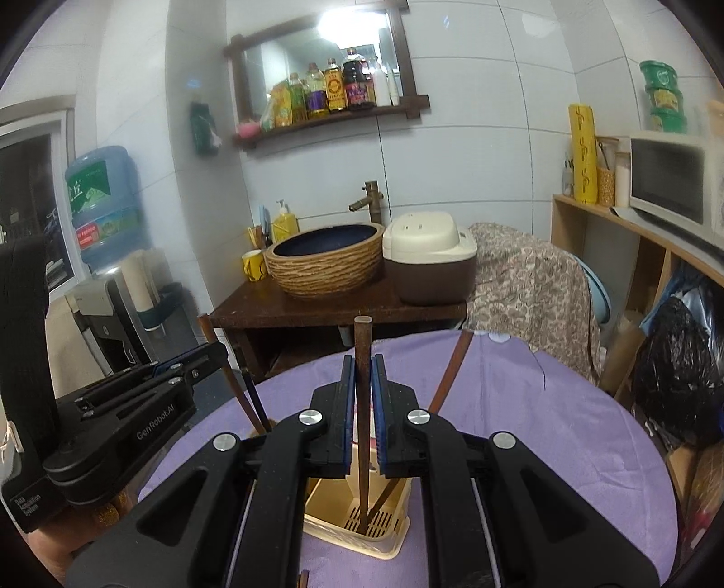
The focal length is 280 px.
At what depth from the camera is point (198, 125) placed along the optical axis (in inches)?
27.02

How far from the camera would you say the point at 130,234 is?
0.665m

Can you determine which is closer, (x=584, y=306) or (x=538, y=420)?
(x=538, y=420)

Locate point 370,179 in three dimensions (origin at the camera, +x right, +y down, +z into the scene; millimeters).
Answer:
(32, -425, 989)

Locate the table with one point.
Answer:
[521,430]

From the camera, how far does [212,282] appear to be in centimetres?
85.5

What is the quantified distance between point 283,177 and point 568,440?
3.849 ft

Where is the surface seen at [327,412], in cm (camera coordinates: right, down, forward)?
(-1.1, 3.8, 8.2)

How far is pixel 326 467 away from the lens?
6.2 centimetres

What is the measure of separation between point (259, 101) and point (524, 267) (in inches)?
44.83

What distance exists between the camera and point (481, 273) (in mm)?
708

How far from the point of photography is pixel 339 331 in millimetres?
1107

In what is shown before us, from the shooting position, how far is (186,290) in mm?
838

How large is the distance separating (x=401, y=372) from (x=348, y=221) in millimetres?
753

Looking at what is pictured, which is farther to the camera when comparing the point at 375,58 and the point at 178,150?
the point at 375,58

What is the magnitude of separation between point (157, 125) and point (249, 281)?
69.9 centimetres

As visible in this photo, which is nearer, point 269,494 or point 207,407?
point 269,494

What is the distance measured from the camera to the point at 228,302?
2.924 ft

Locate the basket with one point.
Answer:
(398, 541)
